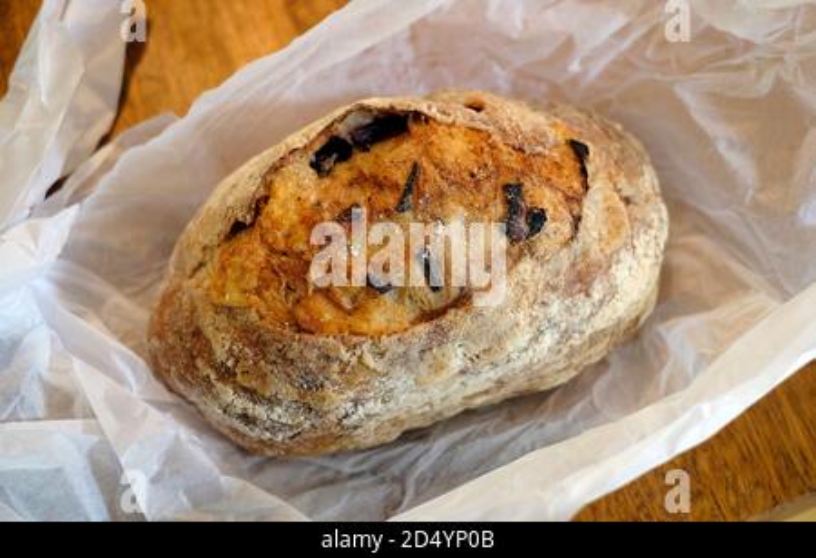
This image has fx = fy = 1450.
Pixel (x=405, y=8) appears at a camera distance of 69.0cm.
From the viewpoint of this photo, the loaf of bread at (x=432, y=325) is 63.5cm away.
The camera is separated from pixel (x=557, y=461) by 62.9cm.
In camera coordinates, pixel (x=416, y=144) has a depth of 65.2cm.
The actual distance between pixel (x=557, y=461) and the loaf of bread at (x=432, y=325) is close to 8.0cm.
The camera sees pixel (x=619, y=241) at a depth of 66.7cm.
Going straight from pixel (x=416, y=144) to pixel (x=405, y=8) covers 7.8cm.
